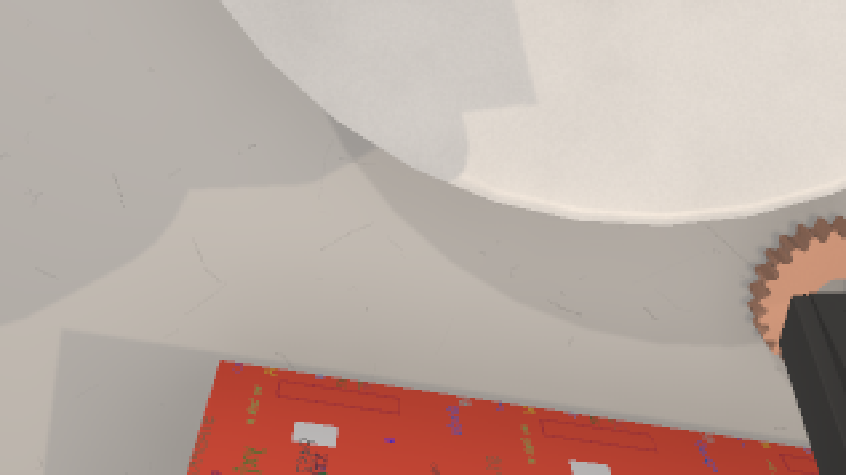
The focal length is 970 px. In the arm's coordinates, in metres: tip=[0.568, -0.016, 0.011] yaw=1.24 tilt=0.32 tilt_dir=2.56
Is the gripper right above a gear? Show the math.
Gear: pixel (828, 262)
Where the gripper would land: (385, 83)
Gap right in the picture ≈ 0.096 m
Gap up in the picture ≈ -0.048 m
Picture right, in the arm's axes = (cos(yaw), sin(yaw)) = (cos(1.24), sin(1.24)) = (0.325, 0.946)
Picture up, in the arm's axes = (-sin(yaw), cos(yaw)) = (-0.946, 0.325)
Move = gap right × picture right + gap up × picture up = 0.096 × (0.325, 0.946) + (-0.048) × (-0.946, 0.325) = (0.077, 0.075) m
Target = tip + move = (0.568, -0.016) + (0.077, 0.075) = (0.645, 0.059) m
Length of the move = √(0.077² + 0.075²) = 0.107 m
Lined up (within 0.02 m)? 0.107 ≥ 0.02, so no
